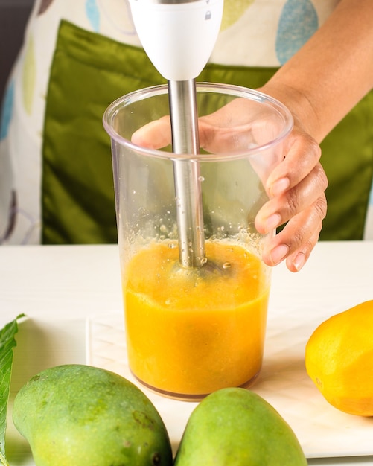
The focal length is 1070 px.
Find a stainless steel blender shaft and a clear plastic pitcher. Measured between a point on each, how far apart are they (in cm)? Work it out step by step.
Stainless steel blender shaft: at (187, 173), depth ≈ 55.7 cm
Clear plastic pitcher: at (231, 273), depth ≈ 58.3 cm
Gap across the image ≈ 5.8 cm
Depth gap = 58.3 − 55.7 = 2.6 cm
Total distance = √(gap across the image² + depth gap²) = √(5.8² + 2.6²) = 6.4 cm
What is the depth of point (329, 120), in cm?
76.2
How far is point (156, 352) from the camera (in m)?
0.60
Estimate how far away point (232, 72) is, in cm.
85.5
